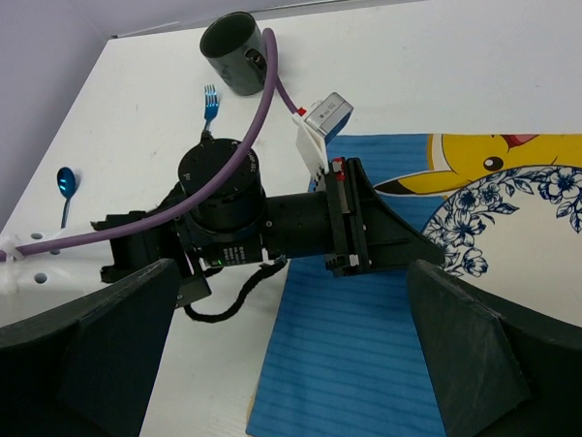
1. Depth estimate for pixel 131,391, please. Answer in centimetres.
10.8 cm
2. Which has the larger depth value, pixel 246,432 or pixel 3,114?
pixel 3,114
3. What distance is pixel 279,73 from the camera at (centimetres)?
59.3 cm
4. Depth reading at pixel 356,114 (centimetres)?
50.6 cm
5. what's the real distance pixel 3,114 to pixel 173,268
Answer in centimetres.
77.3 cm
